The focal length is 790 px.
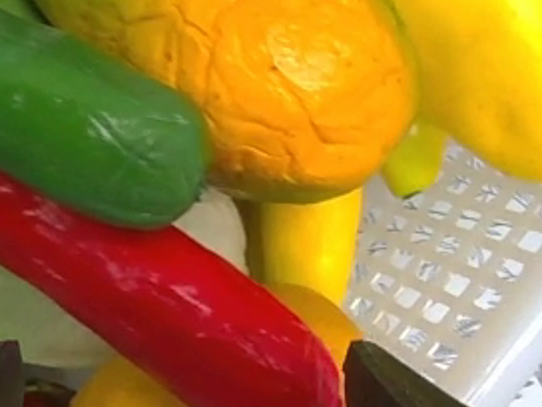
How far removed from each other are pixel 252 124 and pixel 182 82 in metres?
0.017

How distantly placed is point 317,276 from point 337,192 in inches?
2.31

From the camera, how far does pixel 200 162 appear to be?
149mm

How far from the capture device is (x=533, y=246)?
0.749ft

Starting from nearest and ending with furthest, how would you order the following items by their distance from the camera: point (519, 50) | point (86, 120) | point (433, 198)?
point (86, 120)
point (519, 50)
point (433, 198)

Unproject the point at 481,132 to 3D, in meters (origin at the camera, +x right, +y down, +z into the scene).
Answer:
(0.055, -0.018, 0.214)

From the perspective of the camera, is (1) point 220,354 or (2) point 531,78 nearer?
(1) point 220,354

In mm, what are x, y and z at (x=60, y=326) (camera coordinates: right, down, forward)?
(-59, 34, 213)

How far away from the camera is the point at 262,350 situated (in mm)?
160

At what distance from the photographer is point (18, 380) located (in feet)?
0.466

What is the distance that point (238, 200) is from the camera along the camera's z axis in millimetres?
240

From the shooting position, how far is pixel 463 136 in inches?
8.66

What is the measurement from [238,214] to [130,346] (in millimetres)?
82

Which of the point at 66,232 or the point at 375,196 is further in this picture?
the point at 375,196

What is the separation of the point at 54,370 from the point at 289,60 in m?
0.131

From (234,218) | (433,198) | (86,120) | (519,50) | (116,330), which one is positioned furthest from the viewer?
(433,198)

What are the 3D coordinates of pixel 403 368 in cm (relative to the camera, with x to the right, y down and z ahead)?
(2.1, 2.7, 12.8)

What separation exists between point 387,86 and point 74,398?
0.398 feet

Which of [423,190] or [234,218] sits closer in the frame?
[234,218]

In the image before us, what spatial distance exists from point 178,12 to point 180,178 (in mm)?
38

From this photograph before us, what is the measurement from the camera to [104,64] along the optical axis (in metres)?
0.145

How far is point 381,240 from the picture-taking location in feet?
0.902

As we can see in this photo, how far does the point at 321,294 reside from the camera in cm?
23.0
